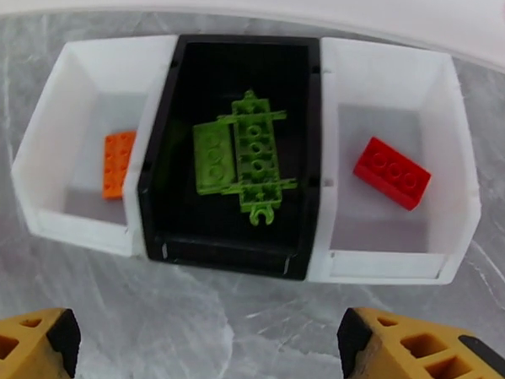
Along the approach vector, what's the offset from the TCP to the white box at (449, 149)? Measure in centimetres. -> about 14.3 centimetres
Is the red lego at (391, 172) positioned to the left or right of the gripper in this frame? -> right
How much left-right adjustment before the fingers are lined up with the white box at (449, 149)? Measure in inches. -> right 7.4 inches
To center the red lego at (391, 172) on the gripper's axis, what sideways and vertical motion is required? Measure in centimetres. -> right 15.2 centimetres, down 4.7 centimetres
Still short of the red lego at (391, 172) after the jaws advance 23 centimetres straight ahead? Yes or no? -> no
